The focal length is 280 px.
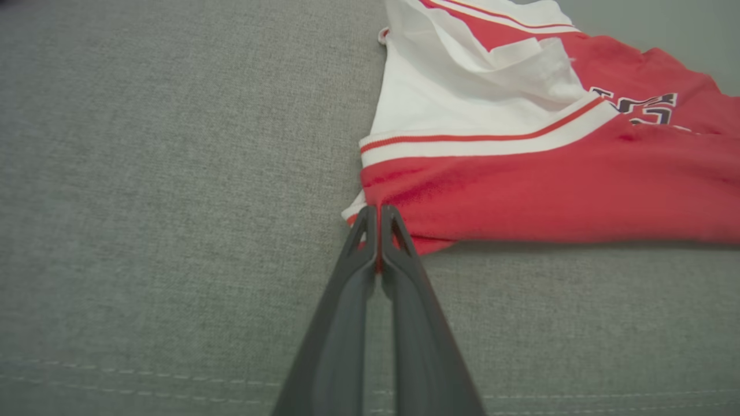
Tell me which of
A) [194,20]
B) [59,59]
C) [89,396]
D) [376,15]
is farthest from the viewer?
[376,15]

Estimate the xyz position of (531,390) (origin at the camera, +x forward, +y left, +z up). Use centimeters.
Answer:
(10.3, -6.1, -7.2)

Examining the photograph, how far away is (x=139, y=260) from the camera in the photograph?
0.098 m

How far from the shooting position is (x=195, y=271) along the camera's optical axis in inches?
3.93

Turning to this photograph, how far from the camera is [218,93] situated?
0.449ft

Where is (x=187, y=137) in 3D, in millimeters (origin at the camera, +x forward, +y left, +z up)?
(122, 79, 27)

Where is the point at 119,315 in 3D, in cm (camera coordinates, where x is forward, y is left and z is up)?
(9.0, 8.2, -3.8)

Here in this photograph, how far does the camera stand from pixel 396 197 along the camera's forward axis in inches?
4.98

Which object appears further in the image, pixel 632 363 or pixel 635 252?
pixel 635 252

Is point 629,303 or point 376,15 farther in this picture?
point 376,15

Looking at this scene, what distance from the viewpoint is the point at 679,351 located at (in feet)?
0.388

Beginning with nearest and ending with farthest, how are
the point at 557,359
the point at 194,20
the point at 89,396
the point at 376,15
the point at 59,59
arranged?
the point at 89,396
the point at 557,359
the point at 59,59
the point at 194,20
the point at 376,15

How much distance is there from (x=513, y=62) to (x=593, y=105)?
55mm

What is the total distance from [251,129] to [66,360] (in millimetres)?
104

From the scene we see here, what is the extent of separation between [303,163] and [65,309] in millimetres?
96

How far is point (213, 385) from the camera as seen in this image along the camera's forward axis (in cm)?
8.7

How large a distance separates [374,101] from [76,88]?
0.142 metres

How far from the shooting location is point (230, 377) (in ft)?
0.293

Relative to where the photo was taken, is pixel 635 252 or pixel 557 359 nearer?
pixel 557 359

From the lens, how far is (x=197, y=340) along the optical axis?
9.2 centimetres

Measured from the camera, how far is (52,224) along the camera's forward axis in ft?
0.319

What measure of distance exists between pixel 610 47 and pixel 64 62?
1.155 ft

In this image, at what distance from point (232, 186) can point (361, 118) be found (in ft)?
0.231
